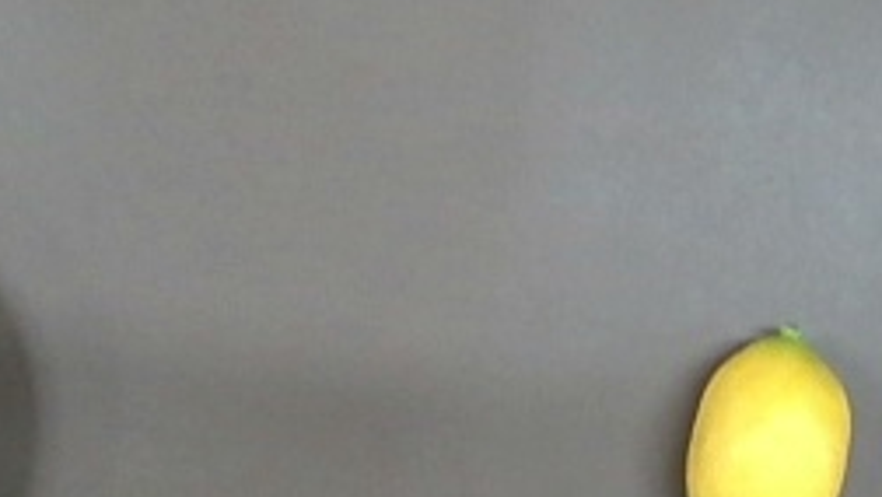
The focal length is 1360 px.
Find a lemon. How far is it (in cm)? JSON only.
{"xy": [771, 439], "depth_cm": 51.5}
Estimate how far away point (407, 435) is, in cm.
58.1
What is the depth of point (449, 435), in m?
0.58
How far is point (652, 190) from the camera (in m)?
0.56
